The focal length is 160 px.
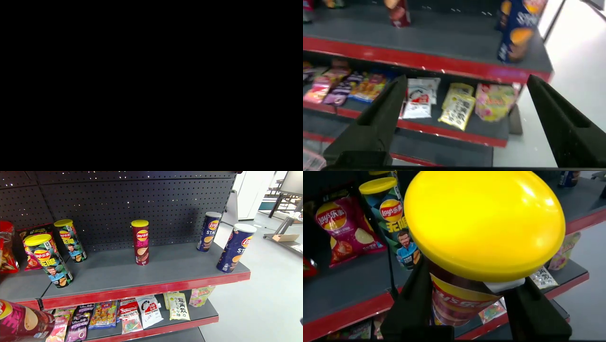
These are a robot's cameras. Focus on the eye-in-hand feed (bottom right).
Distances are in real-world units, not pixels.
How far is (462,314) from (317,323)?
1.210ft

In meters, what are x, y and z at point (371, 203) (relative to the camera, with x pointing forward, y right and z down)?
(0.281, -0.158, -0.108)

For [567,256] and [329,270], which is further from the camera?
[567,256]

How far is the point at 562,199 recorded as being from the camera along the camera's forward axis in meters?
0.560

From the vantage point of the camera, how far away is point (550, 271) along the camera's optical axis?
2.800ft

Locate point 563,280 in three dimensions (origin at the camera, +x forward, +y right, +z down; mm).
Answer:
(803, 563, 100)

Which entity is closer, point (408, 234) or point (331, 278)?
point (408, 234)

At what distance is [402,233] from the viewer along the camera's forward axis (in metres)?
0.328

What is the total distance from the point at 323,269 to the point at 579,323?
1523mm

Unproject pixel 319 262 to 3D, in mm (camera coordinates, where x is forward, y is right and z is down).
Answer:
(474, -434, 3)

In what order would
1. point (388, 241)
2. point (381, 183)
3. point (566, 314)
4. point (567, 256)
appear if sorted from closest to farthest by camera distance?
point (381, 183) < point (388, 241) < point (567, 256) < point (566, 314)

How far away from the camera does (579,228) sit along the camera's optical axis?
466mm

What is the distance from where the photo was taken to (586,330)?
109.6 centimetres

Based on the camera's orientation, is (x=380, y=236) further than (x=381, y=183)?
Yes

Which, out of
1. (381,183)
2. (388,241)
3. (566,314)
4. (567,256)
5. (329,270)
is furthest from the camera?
(566,314)

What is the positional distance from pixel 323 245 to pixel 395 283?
359 millimetres

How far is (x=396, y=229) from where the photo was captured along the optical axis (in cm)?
31.8

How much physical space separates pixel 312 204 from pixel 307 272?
199 millimetres

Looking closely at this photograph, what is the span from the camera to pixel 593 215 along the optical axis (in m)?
0.464

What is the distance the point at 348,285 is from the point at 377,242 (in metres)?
0.150

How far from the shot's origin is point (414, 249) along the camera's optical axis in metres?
0.365

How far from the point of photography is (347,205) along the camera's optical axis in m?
0.433

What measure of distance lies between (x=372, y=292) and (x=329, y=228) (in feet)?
0.754
